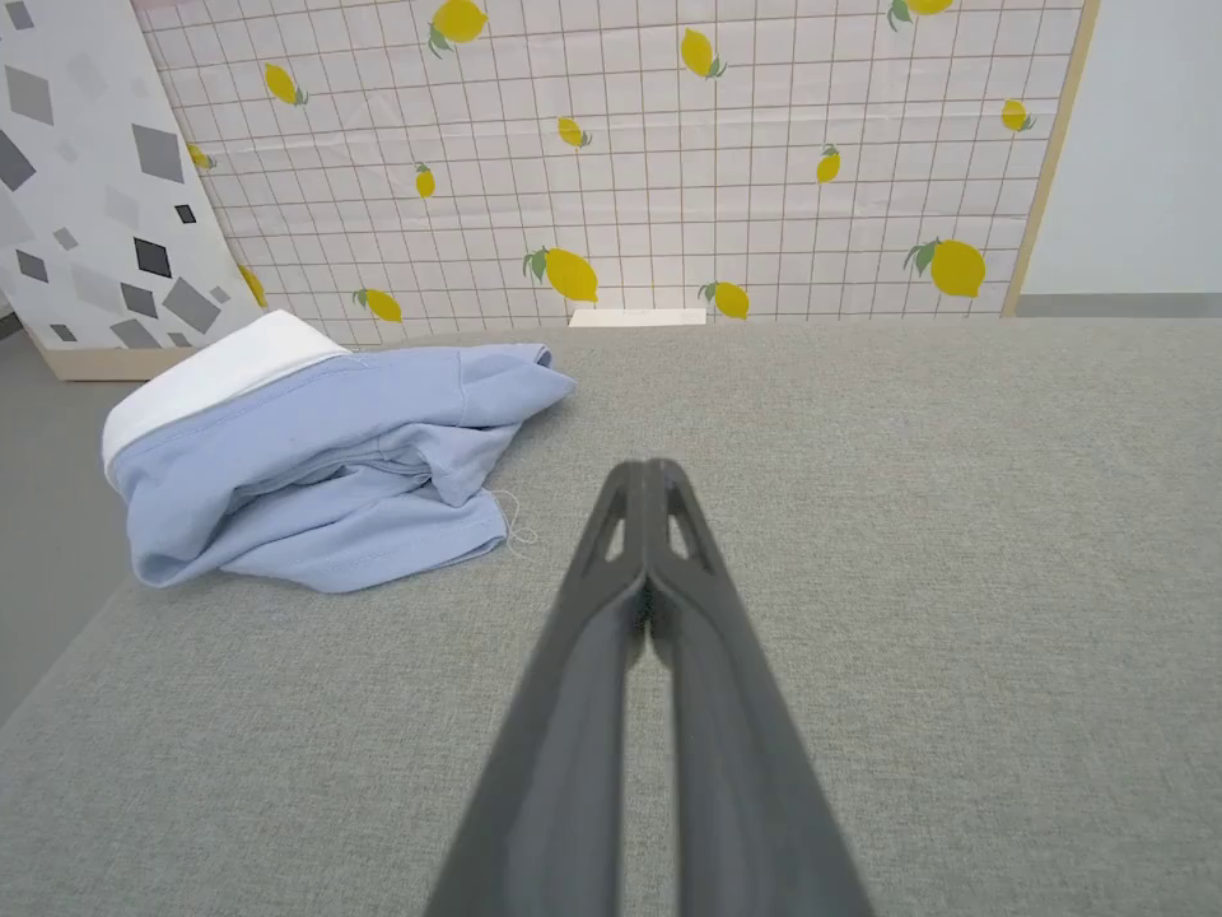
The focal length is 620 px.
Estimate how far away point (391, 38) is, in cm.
82.2
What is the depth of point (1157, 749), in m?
0.204
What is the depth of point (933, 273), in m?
0.933
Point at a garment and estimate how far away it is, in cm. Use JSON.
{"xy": [309, 482], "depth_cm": 30.8}
